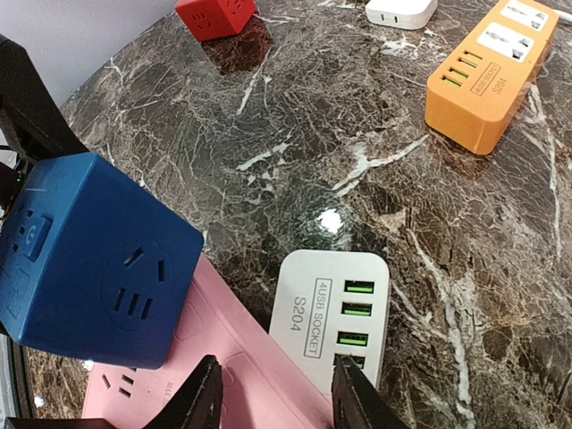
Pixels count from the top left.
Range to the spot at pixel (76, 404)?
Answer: 0.181 m
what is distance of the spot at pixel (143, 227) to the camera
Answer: 0.092 m
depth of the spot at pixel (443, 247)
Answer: 0.141 m
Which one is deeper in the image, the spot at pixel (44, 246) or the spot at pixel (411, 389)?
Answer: the spot at pixel (411, 389)
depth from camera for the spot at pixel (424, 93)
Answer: 0.181 m
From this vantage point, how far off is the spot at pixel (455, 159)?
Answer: 0.156 m
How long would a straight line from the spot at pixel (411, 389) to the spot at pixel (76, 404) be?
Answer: 0.248 m
